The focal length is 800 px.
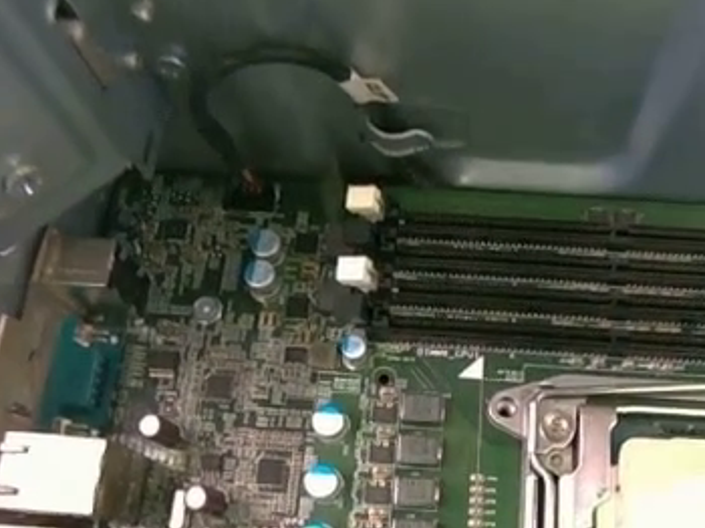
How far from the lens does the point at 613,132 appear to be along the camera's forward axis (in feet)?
0.663

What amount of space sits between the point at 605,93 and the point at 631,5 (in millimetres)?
32

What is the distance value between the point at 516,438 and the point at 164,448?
91 millimetres

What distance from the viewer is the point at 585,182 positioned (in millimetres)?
226

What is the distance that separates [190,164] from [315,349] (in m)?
0.066

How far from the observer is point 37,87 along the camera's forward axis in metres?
0.154

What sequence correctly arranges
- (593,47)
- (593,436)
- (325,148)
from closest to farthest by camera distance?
(593,47) → (593,436) → (325,148)

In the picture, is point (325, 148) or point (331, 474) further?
point (325, 148)

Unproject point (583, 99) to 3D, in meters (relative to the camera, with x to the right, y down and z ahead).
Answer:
(0.056, -0.040, 0.191)

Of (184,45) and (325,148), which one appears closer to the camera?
(184,45)

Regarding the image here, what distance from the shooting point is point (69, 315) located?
21.5 centimetres

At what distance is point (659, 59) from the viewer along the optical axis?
172 millimetres

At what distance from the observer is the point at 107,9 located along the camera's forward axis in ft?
0.545

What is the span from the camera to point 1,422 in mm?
188

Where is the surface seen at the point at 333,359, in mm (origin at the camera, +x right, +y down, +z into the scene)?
(-5, 26, 215)

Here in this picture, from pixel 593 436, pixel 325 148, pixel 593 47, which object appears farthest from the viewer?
pixel 325 148

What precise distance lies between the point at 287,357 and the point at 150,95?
0.074 m

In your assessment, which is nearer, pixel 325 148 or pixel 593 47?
pixel 593 47

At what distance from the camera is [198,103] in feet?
0.631

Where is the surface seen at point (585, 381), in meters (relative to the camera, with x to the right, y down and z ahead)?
(0.061, 0.031, 0.203)

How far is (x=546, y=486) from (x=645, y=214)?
8.3cm

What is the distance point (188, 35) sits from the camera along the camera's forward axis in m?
0.181

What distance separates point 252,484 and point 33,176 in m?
0.091
